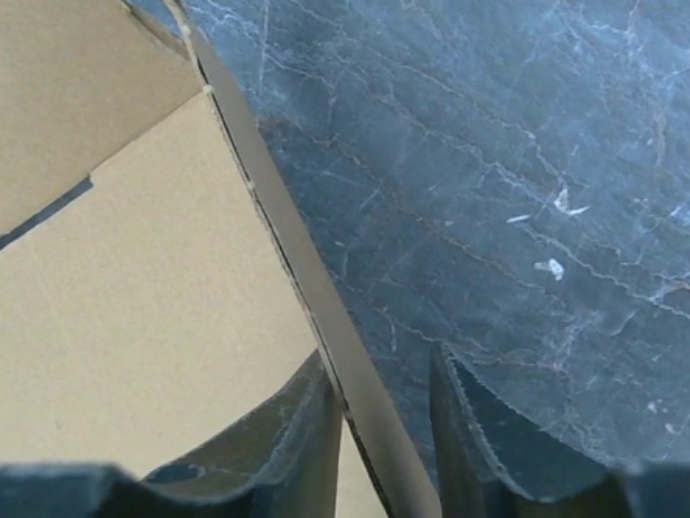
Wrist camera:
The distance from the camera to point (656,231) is 0.215 metres.
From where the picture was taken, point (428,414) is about 0.227 metres away.
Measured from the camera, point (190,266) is 0.225 metres away.
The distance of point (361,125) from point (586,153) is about 0.083 metres.
